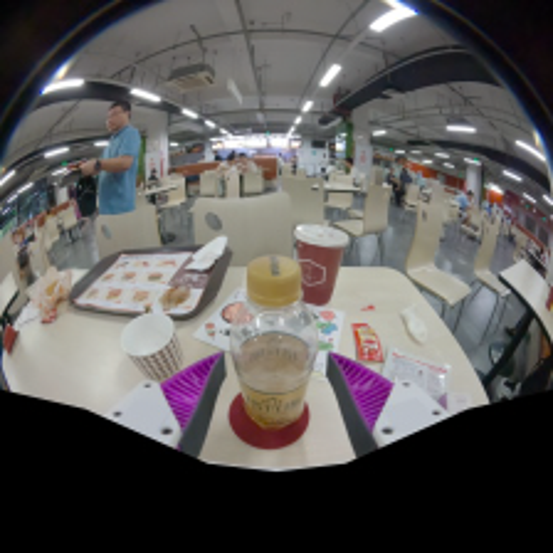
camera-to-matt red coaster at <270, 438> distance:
7 in
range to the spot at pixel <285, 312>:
5 in
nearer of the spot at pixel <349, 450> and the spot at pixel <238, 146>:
The spot at pixel <349, 450>
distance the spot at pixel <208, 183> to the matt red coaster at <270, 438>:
154 in
